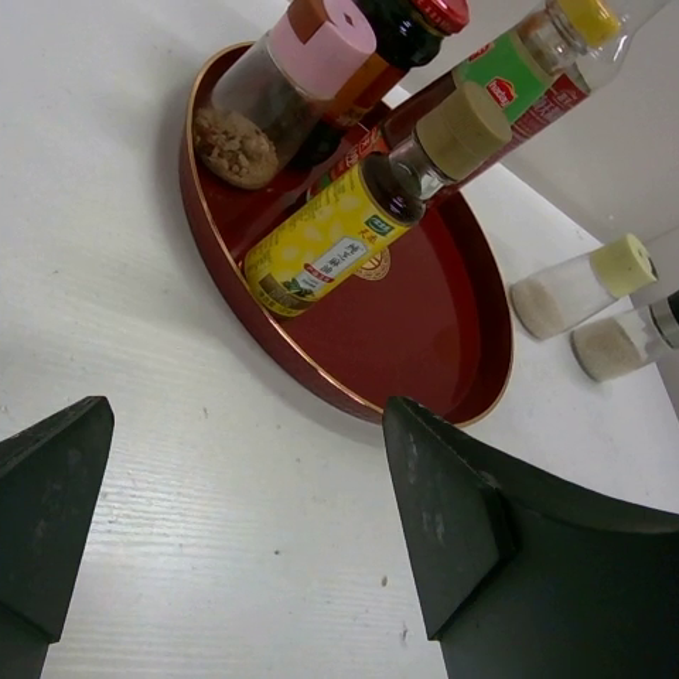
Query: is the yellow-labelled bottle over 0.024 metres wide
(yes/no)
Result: yes
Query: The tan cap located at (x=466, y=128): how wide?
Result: 0.033 metres
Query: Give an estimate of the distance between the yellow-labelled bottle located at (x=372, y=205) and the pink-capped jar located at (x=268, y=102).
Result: 0.106 metres
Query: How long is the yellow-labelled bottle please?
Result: 0.138 metres
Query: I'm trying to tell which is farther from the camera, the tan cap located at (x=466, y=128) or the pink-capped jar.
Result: the pink-capped jar
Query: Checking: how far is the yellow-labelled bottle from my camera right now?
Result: 0.231 metres
